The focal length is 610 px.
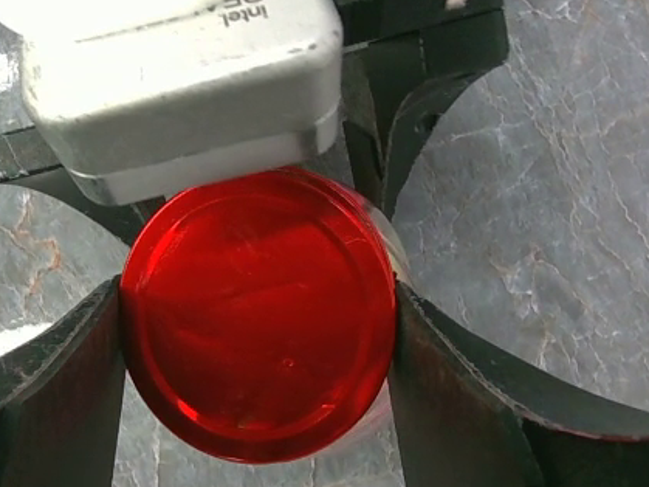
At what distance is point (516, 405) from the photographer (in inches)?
3.20

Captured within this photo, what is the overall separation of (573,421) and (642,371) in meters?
0.249

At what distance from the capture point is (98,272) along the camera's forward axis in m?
0.265

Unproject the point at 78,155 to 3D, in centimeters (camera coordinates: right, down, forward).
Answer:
(-3.3, -1.2, 7.7)

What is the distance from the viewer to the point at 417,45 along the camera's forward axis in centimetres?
13.7

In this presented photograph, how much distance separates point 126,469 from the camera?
0.899 ft

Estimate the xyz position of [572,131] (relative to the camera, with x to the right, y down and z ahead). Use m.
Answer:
(0.110, -0.050, 0.279)

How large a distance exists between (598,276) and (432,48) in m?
0.188

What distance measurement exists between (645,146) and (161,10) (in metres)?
0.266

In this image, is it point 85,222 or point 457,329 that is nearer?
point 457,329

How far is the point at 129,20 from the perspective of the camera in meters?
0.073

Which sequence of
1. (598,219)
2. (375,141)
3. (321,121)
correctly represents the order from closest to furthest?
(321,121)
(375,141)
(598,219)

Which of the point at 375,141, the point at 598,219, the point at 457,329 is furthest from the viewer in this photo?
the point at 598,219

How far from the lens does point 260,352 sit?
0.432ft

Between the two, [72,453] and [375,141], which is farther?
[375,141]

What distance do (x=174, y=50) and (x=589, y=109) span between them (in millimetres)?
249

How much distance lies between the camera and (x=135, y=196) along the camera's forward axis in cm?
9.0

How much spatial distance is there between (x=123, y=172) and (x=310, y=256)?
0.055m

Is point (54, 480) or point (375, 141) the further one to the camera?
point (375, 141)

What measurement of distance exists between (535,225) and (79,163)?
0.783 ft

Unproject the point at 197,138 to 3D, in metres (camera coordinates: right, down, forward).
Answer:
(-0.017, -0.014, 0.082)

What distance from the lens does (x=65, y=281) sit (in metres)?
0.264

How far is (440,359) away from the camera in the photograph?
0.339 feet
